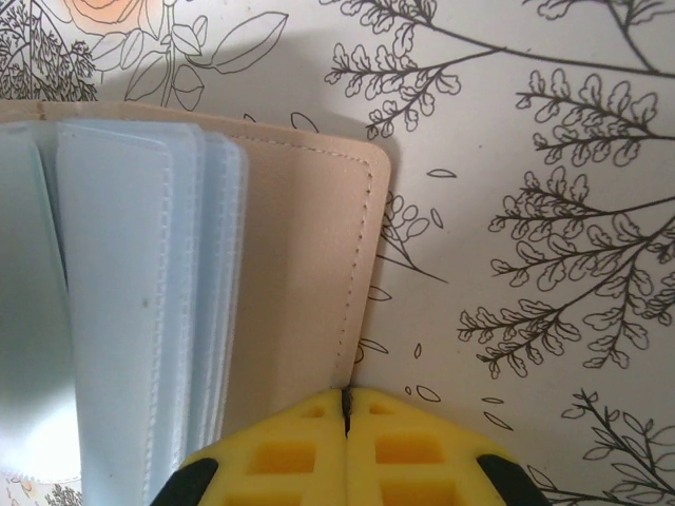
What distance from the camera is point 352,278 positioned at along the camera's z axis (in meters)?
0.084

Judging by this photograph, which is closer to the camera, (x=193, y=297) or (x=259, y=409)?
(x=193, y=297)

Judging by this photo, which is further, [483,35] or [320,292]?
[320,292]

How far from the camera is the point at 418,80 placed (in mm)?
70

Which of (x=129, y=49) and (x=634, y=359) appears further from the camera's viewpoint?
(x=129, y=49)

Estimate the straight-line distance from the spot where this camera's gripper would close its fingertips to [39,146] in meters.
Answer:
0.097

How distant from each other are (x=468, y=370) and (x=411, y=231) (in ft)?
0.096

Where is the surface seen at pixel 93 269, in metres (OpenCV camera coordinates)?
(-0.051, 0.003, 0.085)

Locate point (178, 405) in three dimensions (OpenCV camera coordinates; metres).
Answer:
(-0.033, 0.031, 0.084)

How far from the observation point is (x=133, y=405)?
86mm

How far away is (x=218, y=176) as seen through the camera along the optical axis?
0.240 feet

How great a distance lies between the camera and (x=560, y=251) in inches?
2.65

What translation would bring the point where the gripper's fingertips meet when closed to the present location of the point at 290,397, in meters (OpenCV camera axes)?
(-0.013, -0.001, 0.003)

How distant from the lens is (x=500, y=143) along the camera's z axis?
67 millimetres

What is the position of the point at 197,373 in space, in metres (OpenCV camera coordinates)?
(-0.029, 0.025, 0.084)

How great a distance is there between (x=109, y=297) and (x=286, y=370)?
0.041m

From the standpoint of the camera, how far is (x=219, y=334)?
3.34 inches

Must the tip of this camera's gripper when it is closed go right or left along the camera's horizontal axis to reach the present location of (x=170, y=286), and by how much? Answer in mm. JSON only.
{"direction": "left", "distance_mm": 32}

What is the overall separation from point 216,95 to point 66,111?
5.2 cm

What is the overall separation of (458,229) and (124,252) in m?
0.062

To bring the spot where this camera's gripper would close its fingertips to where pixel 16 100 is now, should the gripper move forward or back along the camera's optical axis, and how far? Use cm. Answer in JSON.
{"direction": "forward", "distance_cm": 2.7}

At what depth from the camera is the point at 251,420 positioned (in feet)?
0.337

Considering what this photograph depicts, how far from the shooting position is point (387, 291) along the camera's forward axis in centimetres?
8.3

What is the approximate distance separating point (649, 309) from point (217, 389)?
0.082m

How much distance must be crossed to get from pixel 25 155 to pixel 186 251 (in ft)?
0.199
